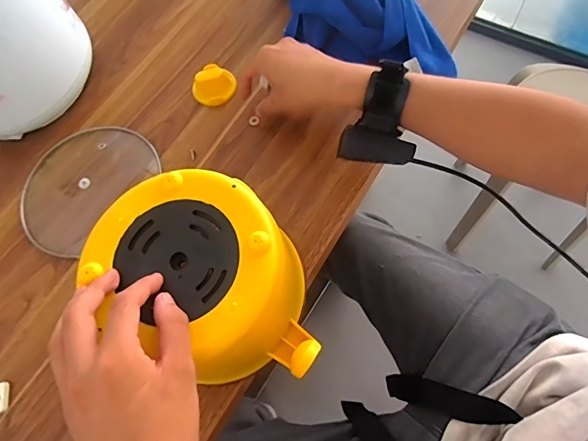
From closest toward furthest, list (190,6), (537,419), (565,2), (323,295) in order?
(537,419)
(190,6)
(323,295)
(565,2)

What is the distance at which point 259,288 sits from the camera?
1.038 feet

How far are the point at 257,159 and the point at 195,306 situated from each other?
21.7 centimetres

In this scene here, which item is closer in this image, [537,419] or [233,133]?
[537,419]

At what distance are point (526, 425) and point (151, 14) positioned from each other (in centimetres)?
65.2

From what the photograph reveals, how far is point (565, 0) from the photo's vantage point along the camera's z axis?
117.8cm

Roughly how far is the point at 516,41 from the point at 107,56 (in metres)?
1.287

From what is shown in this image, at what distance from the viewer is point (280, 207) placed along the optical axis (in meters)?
0.456

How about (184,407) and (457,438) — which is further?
(457,438)

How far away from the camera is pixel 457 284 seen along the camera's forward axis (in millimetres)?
581

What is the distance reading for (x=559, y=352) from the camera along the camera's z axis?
0.501 m

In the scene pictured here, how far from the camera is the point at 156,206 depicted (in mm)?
345

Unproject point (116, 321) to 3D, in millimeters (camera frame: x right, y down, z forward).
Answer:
(-107, 61, 268)

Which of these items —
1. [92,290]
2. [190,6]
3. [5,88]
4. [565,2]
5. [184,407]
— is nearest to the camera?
[184,407]

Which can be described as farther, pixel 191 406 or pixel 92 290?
pixel 92 290

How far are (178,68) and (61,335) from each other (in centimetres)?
38.2

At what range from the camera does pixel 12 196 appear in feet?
1.666

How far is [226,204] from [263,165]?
0.505 feet

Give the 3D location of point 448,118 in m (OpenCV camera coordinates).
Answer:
(0.137, -0.091, 0.363)

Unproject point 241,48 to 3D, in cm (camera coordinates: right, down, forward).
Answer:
(-6.9, -22.7, 54.6)

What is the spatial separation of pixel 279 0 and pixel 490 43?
108.6 centimetres

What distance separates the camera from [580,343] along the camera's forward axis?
20.59 inches

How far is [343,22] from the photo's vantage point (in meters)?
0.477
